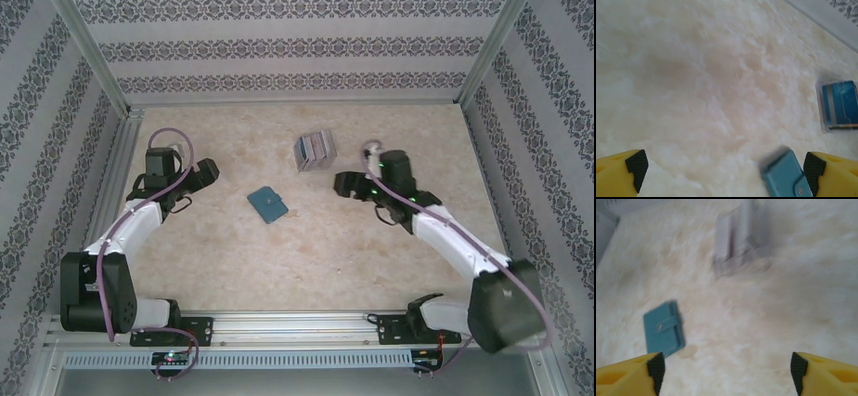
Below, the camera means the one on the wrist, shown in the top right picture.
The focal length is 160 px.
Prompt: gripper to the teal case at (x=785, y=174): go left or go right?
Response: Right.

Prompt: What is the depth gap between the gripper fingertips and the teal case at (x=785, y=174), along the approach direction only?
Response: 3.8 inches.

